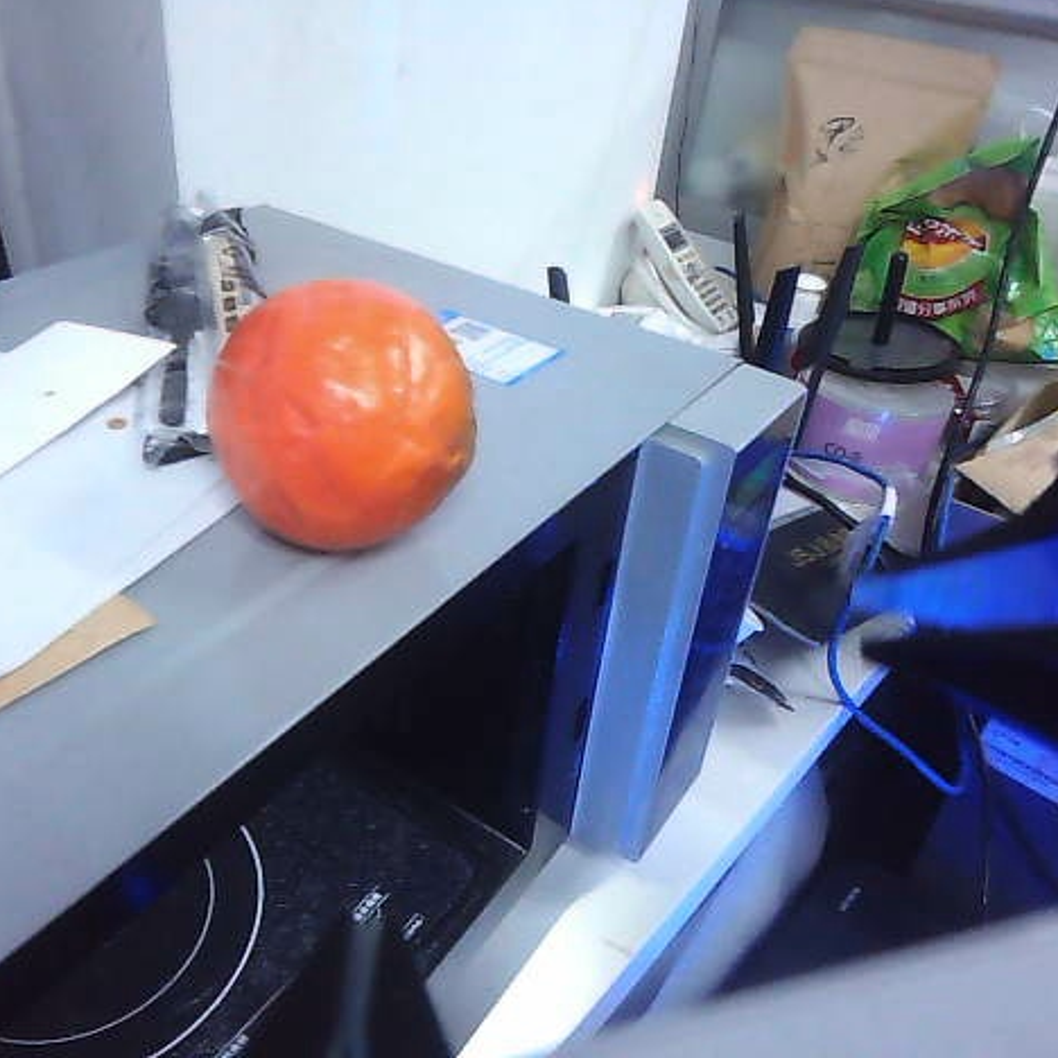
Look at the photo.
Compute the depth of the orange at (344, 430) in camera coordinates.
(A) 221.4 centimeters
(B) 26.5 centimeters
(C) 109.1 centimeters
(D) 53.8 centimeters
B
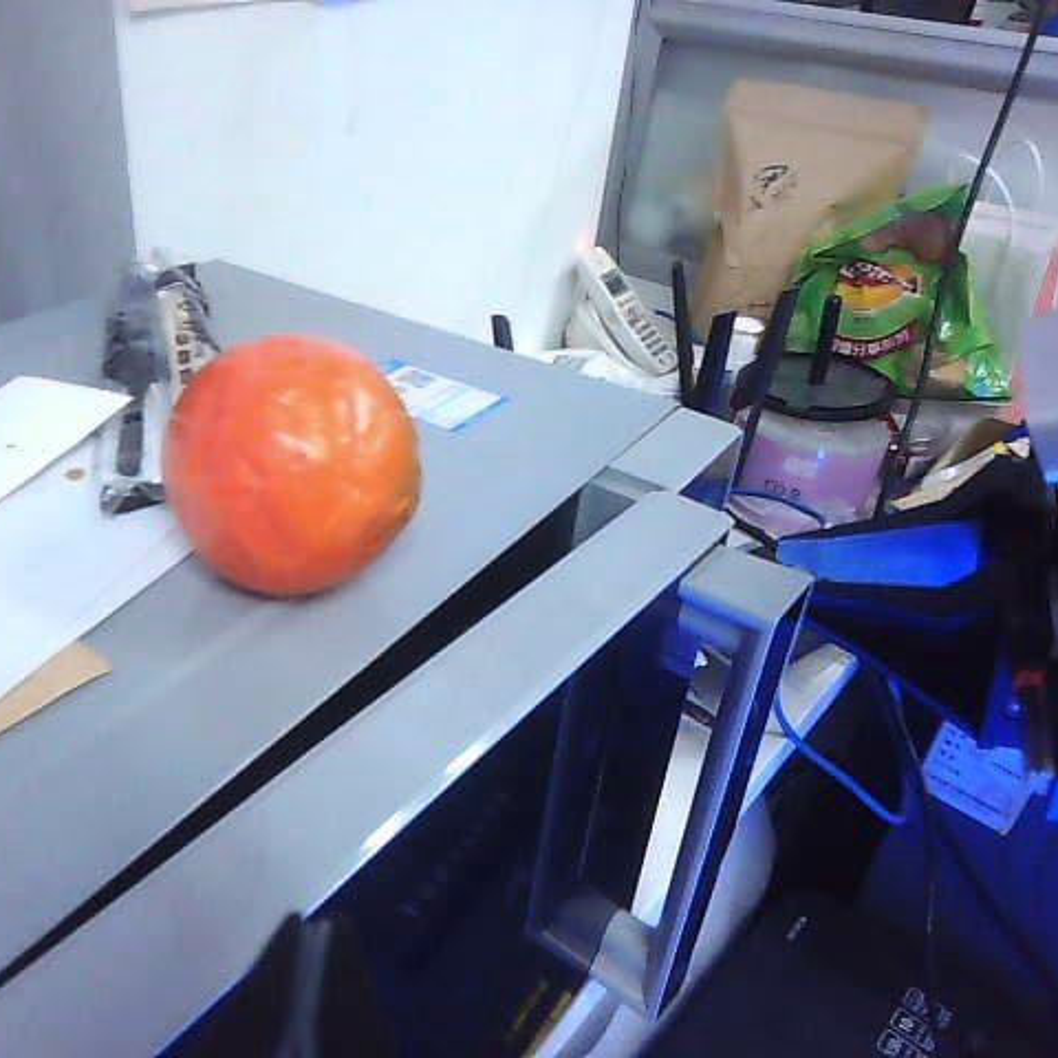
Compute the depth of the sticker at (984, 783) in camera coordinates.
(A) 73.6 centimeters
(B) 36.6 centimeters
A
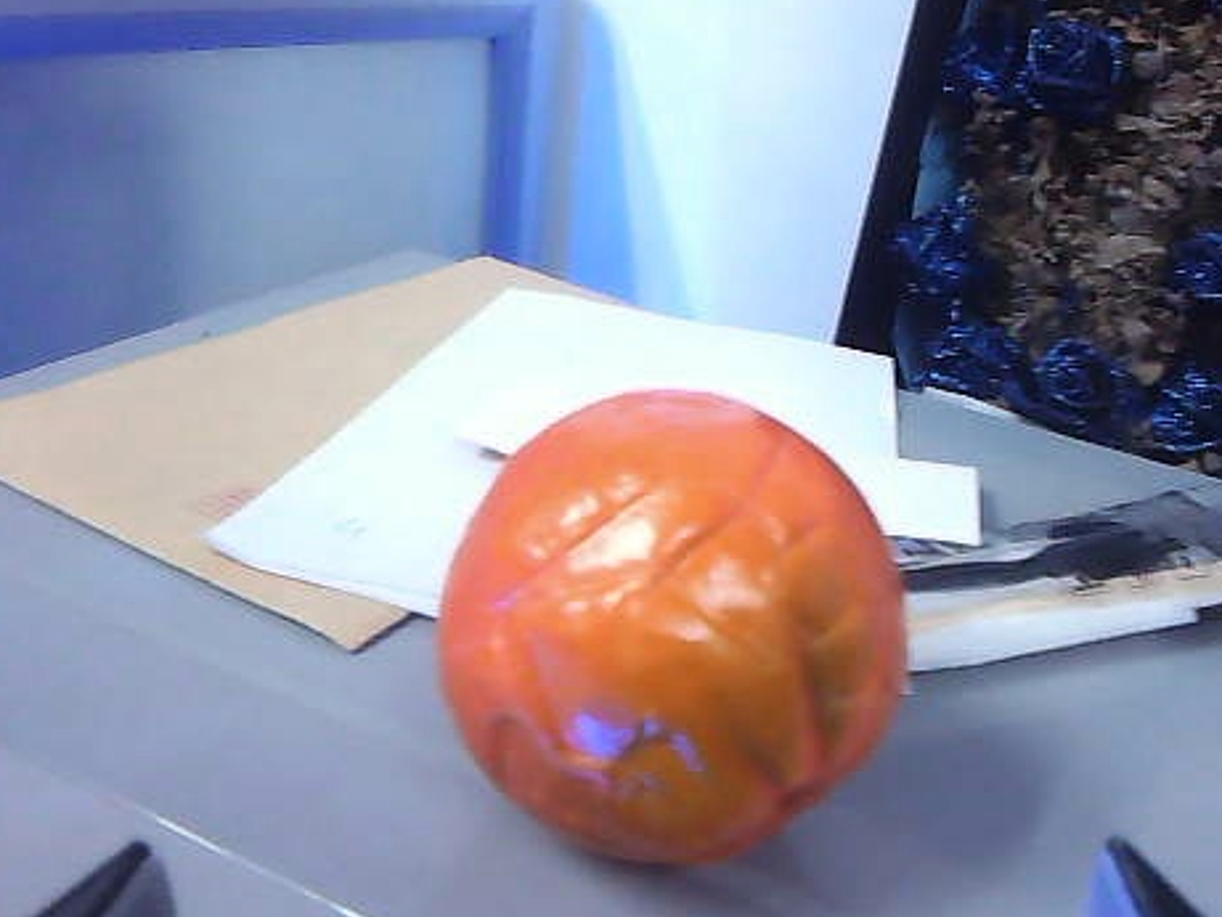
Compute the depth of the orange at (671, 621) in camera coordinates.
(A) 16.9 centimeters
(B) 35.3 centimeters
A
